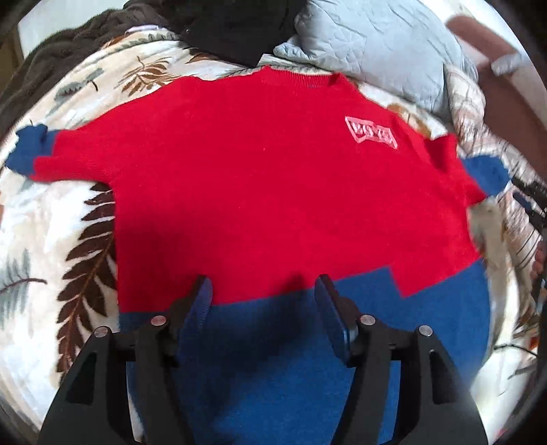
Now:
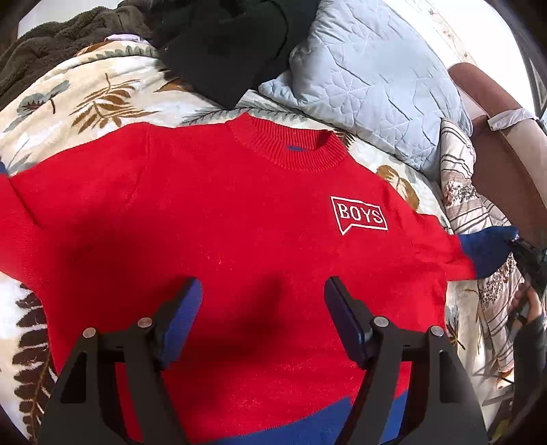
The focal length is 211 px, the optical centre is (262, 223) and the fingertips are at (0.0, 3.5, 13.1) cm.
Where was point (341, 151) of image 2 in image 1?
[350, 86]
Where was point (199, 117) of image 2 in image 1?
[230, 74]
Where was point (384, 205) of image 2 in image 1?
[393, 128]
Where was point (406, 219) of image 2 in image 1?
[416, 142]
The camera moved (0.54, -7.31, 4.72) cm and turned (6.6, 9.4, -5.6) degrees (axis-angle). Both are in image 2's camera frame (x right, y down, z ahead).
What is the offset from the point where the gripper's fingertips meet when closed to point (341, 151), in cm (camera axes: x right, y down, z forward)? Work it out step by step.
In image 1: (350, 86)
Lens distortion: too large to triangulate
Estimated depth ≈ 25.5 cm
Right of the camera ≈ 10.4 cm
Down from the camera ≈ -9.6 cm
From the fingertips = (right, down, depth) - fingertips = (10.4, -9.6, 25.5) - (0.0, 3.5, 13.1) = (10.4, -13.1, 12.4) cm
Is that point where the fingertips would close? no
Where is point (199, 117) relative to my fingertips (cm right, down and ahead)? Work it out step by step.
In image 1: (230, 74)
Lens distortion: too large to triangulate
Estimated depth ≈ 23.5 cm
Right of the camera ≈ -8.0 cm
Down from the camera ≈ -13.4 cm
From the fingertips = (right, down, depth) - fingertips = (-8.0, -13.4, 23.5) - (0.0, 3.5, 13.1) = (-8.0, -16.9, 10.4) cm
Is that point where the fingertips would close? no
